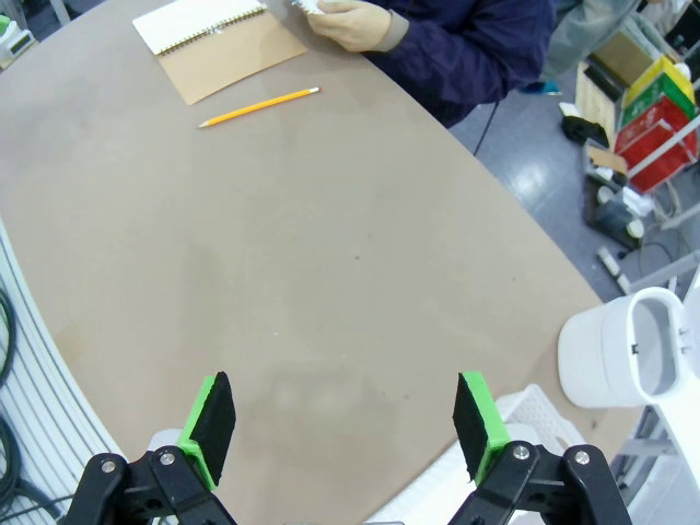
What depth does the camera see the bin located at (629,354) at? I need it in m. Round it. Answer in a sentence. It's 0.33 m away.
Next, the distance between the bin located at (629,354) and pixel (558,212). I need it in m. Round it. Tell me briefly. Estimated: 1.47 m.
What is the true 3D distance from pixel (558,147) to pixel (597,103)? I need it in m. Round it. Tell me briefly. About 0.62 m.
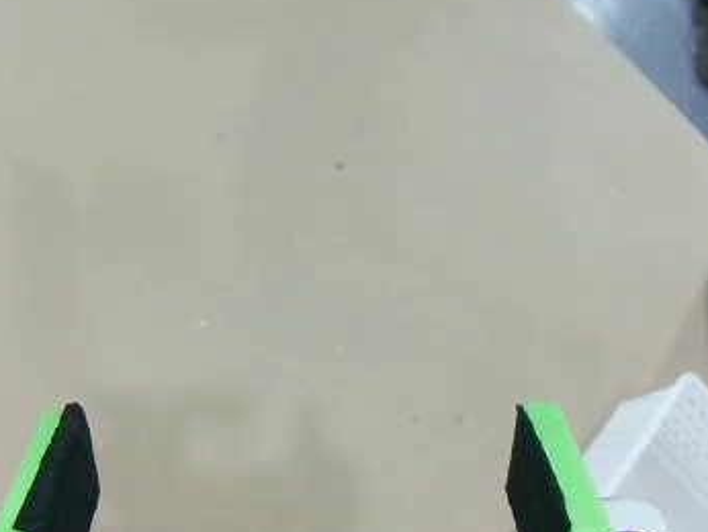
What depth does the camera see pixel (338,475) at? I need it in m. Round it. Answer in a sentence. It's 0.42 m away.
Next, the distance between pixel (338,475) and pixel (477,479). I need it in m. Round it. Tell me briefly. Estimated: 0.09 m.
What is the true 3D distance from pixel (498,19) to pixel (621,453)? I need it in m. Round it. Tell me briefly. About 0.31 m.
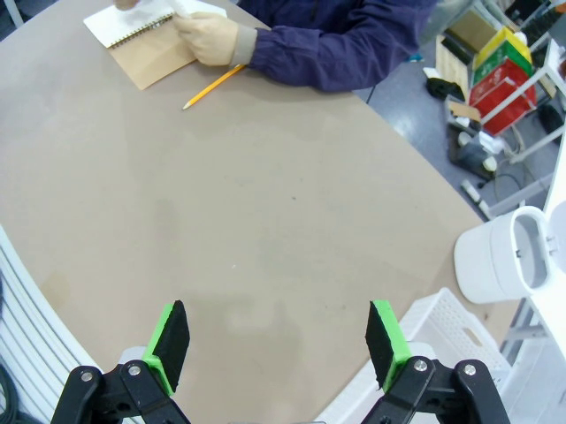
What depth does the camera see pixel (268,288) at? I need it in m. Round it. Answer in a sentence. It's 0.42 m away.
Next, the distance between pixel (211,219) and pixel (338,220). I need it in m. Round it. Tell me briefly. Estimated: 0.18 m.
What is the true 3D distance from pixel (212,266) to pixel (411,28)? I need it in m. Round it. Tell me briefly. About 0.51 m.
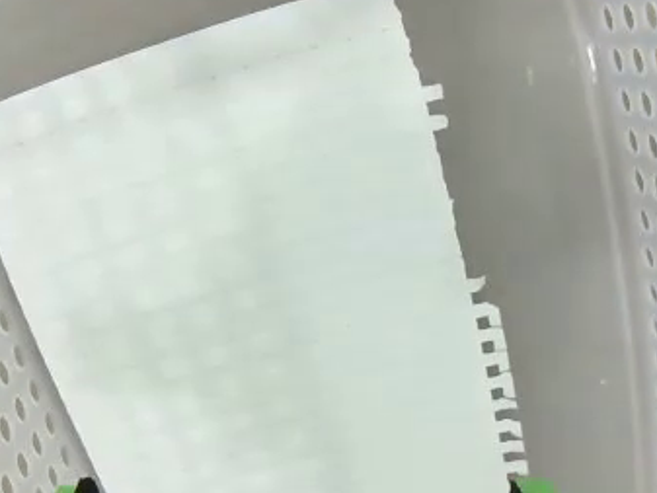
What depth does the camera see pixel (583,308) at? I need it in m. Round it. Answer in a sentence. It's 0.22 m away.
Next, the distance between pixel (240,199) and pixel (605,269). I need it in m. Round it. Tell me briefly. Estimated: 0.12 m.
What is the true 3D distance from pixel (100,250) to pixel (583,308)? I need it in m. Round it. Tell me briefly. About 0.15 m.
